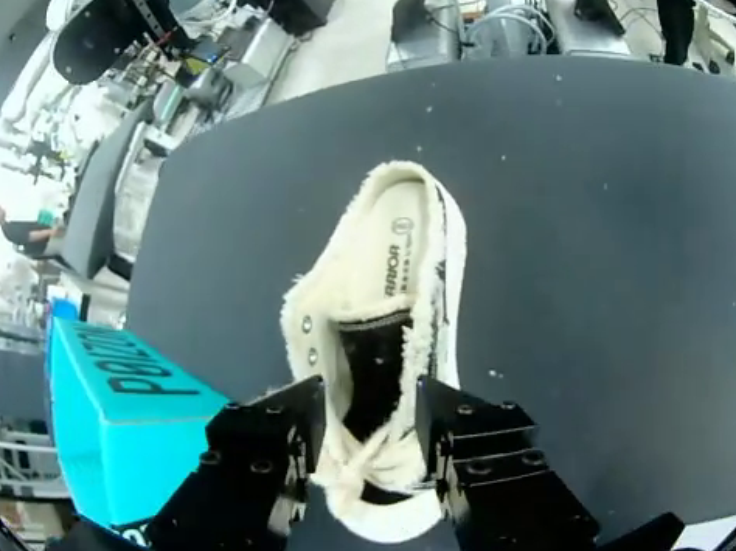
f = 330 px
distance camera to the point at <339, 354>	7 inches.
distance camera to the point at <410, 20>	32 inches.
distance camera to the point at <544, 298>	8 inches.
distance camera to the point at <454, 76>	10 inches.
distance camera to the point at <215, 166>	17 inches.
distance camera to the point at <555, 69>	8 inches.
